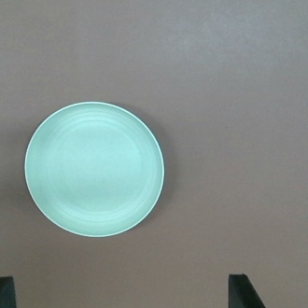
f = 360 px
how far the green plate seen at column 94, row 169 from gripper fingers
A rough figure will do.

45 cm

